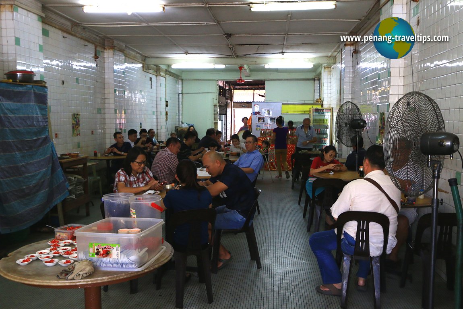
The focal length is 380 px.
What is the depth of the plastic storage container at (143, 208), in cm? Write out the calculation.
Edge pixels: (129, 204), (160, 204)
Real span ≈ 24.8 cm
Span in pixels = 160 - 129 = 31 px
Depth = focal length × real span / span in pixels = 380 × 24.8 / 31 = 304.0 cm
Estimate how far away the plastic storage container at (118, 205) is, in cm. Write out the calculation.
Edge pixels: (103, 195), (133, 195)
Real span ≈ 24.3 cm
Span in pixels = 133 - 103 = 30 px
Depth = focal length × real span / span in pixels = 380 × 24.3 / 30 = 307.8 cm
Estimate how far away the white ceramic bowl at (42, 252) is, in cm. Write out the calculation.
Edge pixels: (35, 253), (50, 251)
Real span ≈ 8.6 cm
Span in pixels = √((50 - 35)² + (253 - 251)²) = 15 px
Depth = focal length × real span / span in pixels = 380 × 8.6 / 15 = 217.9 cm
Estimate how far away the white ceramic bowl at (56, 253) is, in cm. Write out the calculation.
Edge pixels: (49, 253), (62, 251)
Real span ≈ 8.0 cm
Span in pixels = √((62 - 49)² + (253 - 251)²) = 13 px
Depth = focal length × real span / span in pixels = 380 × 8.0 / 13 = 233.8 cm
